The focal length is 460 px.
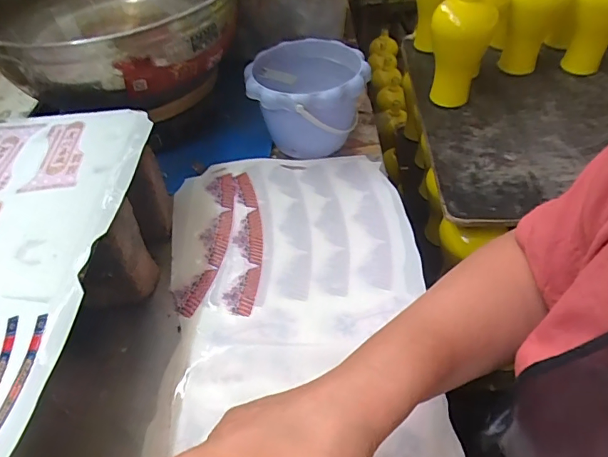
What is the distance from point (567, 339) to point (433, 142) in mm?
563

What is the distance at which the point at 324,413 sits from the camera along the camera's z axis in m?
0.245

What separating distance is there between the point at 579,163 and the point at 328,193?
42.8cm

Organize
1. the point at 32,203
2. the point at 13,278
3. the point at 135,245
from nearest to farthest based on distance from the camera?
the point at 13,278
the point at 32,203
the point at 135,245

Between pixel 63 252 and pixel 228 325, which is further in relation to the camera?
pixel 228 325

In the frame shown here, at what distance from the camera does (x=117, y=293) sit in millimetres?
467

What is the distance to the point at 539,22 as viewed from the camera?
913 mm

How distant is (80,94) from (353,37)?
603 millimetres

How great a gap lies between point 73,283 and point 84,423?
5.29 inches

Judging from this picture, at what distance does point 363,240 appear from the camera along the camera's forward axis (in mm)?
523

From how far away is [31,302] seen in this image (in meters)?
0.328

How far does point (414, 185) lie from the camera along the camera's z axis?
3.662 ft

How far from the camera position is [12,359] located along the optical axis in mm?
297

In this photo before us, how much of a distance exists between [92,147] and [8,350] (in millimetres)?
220

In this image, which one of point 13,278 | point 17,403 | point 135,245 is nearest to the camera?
point 17,403

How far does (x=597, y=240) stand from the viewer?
24.5 cm

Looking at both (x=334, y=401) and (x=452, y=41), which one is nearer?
(x=334, y=401)

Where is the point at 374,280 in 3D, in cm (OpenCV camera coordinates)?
(7.4, 5.5, 47.8)

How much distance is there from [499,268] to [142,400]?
1.063 ft

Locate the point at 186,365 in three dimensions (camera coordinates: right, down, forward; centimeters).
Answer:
(-11.0, 12.8, 42.6)

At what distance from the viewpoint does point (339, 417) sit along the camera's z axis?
24.3 centimetres

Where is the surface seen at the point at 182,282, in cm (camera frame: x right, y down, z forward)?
(-13.1, 5.8, 49.3)

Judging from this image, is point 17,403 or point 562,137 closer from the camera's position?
point 17,403
